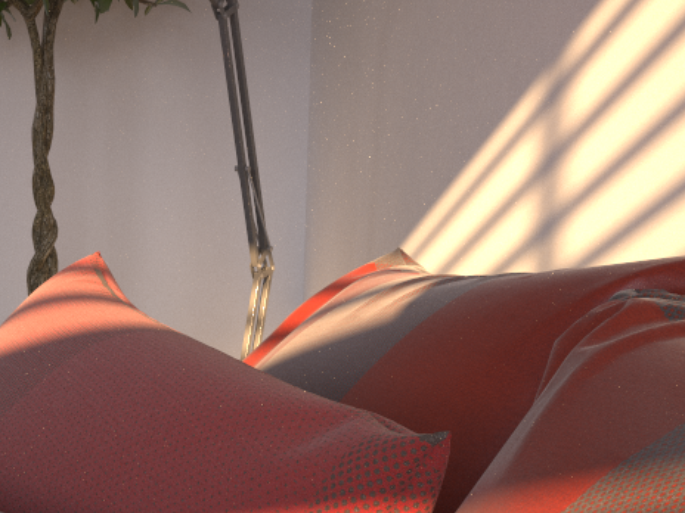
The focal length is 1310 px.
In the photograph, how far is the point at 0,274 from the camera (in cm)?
277

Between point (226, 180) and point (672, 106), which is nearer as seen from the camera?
point (672, 106)

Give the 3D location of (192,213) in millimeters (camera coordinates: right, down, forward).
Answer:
(-326, -94, 2839)

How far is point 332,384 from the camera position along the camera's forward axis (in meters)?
0.93

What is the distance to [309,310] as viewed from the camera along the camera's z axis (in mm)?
1306

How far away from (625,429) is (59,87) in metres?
2.38

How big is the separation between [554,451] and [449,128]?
126 cm

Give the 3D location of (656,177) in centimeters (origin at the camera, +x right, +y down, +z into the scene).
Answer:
(27, -7, 115)

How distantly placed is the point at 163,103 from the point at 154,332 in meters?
1.94

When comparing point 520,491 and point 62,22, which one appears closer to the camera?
point 520,491

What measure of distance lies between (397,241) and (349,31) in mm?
567

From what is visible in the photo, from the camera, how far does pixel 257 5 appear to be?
2.83 metres

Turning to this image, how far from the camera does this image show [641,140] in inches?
46.7

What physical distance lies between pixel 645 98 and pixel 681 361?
641mm

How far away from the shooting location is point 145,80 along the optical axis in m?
2.80

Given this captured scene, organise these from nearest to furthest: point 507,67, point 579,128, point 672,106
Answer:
point 672,106 < point 579,128 < point 507,67

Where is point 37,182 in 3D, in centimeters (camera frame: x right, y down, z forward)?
(-56, -14, 241)

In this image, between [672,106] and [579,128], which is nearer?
[672,106]

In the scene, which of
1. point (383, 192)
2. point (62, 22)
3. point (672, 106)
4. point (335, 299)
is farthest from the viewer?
point (62, 22)

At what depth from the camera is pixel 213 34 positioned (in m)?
2.82

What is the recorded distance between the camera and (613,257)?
1.24m

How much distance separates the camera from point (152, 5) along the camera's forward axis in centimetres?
261

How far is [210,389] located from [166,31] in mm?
2141
